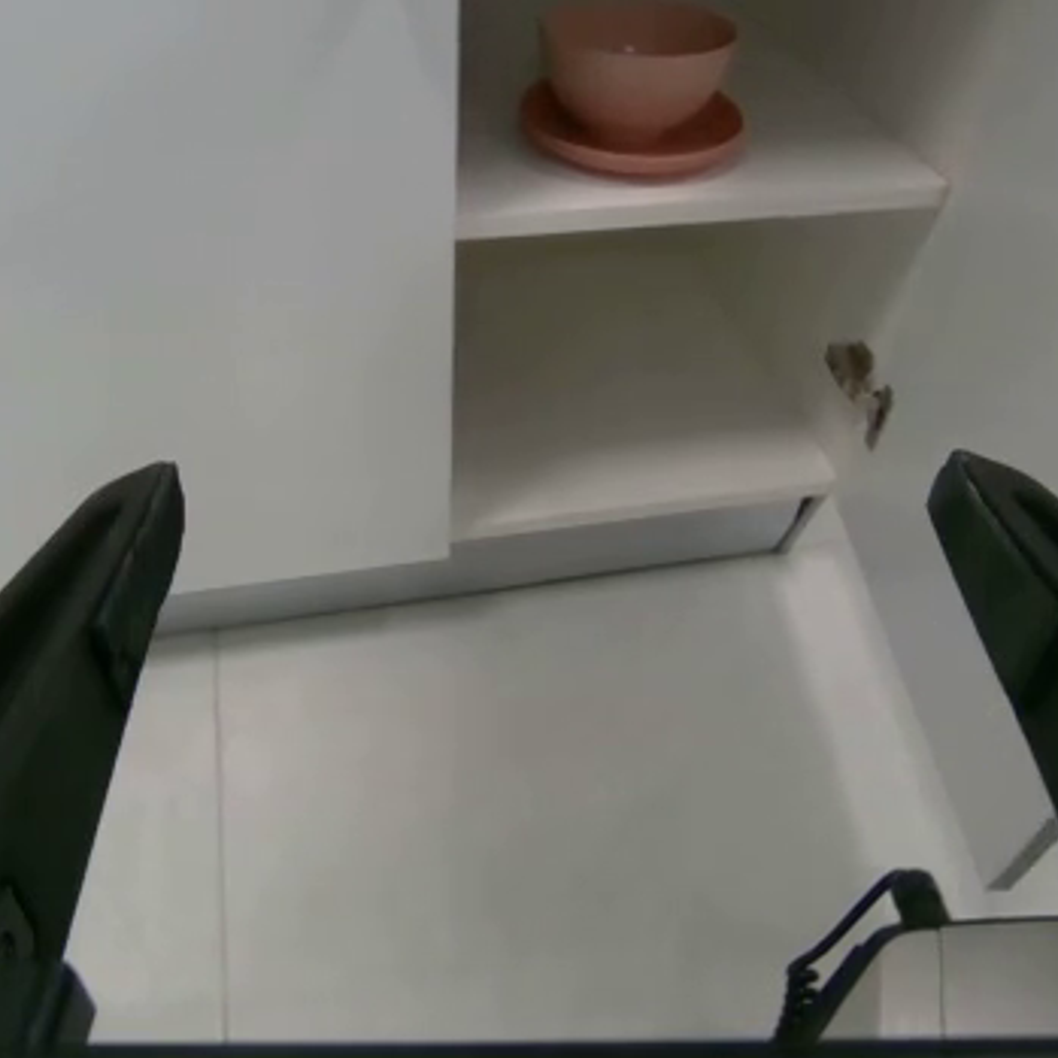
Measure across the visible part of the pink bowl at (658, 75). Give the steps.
True span ≈ 11.6 cm
Opposite edges: (547, 75), (723, 75)
Apparent span = 723 − 547 = 176 px
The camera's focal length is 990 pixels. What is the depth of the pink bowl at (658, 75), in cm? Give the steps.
Depth = focal length × true span ÷ apparent span = 990 × 11.6 ÷ 176 = 65.2 cm
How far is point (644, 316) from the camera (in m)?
0.983
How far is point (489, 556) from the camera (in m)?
0.855
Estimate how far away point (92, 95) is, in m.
0.502
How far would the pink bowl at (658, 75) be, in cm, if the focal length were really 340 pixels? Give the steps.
Depth = focal length × true span ÷ apparent span = 340 × 11.6 ÷ 176 = 22.4 cm
